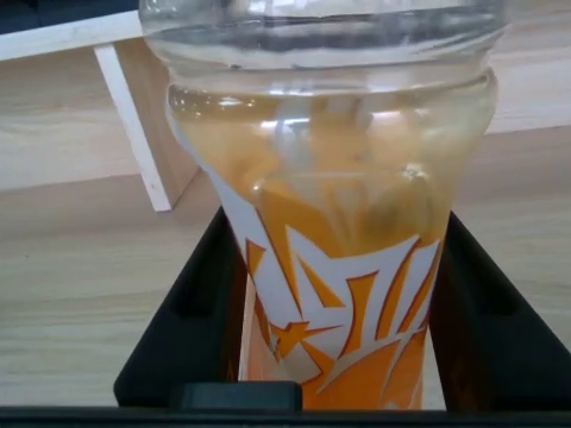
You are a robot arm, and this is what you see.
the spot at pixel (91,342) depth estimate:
24.8 cm
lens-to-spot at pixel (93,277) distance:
31.1 cm
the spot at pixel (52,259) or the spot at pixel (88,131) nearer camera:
the spot at pixel (52,259)
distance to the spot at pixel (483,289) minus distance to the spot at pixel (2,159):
-42.5 cm
